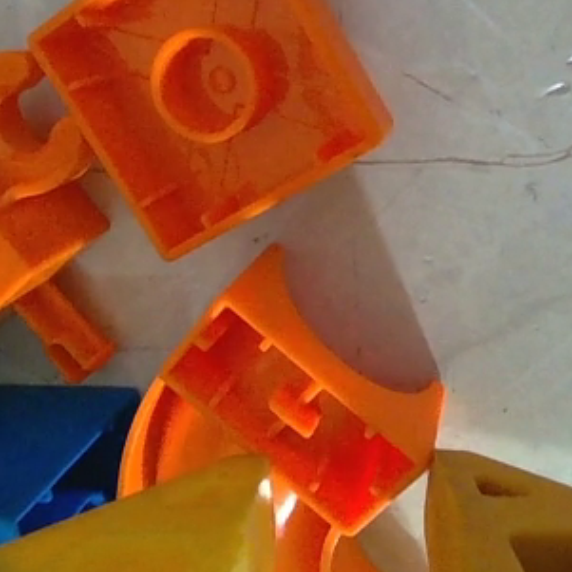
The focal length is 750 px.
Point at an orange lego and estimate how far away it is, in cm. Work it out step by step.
Pixel: (208, 75)
Edges: (94, 146), (324, 2)
Apparent span = sqrt((324 - 94)^2 + (146 - 2)^2) = 271 px
Actual span: about 3.2 cm
Depth = focal length * actual span / apparent span = 750 * 3.2 / 271 = 8.9 cm
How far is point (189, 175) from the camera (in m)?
0.091
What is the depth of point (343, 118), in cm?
8.5
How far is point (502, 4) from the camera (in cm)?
8.7
